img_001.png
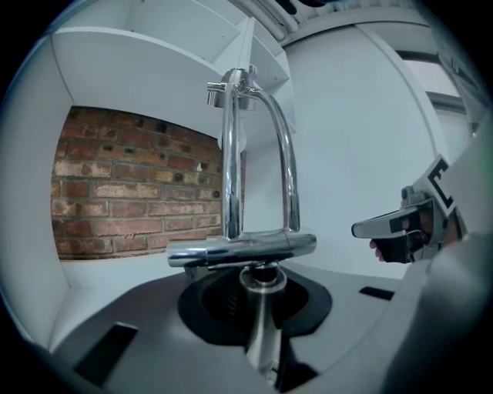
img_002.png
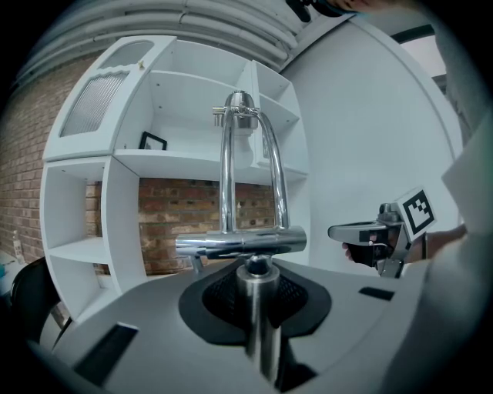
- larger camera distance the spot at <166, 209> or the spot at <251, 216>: spot at <251, 216>
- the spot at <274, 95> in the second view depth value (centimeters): 63
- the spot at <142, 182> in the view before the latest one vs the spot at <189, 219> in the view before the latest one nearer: spot at <142, 182> in the view before the latest one
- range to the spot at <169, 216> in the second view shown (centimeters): 48
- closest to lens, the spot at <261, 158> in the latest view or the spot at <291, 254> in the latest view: spot at <261, 158> in the latest view
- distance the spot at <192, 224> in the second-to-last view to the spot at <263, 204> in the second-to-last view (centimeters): 30
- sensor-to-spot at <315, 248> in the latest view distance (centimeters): 75
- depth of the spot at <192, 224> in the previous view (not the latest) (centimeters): 43
